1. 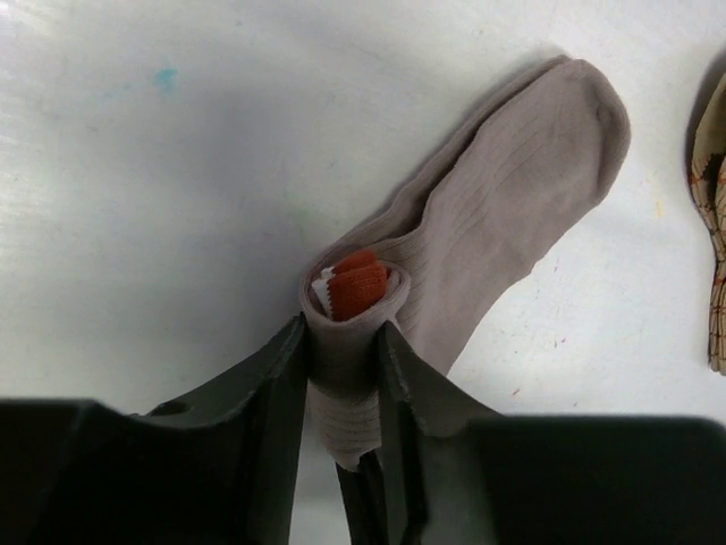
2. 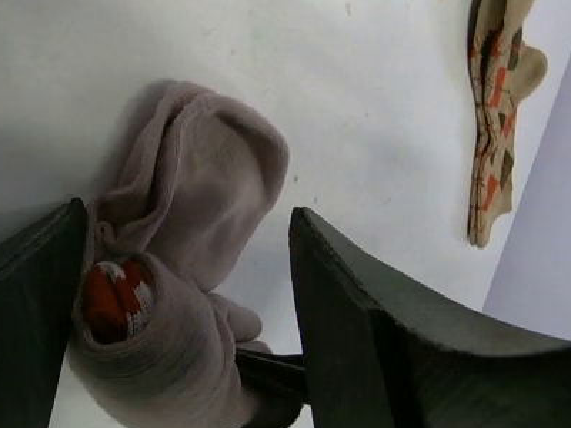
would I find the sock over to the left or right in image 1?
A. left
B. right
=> B.
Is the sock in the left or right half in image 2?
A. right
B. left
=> B.
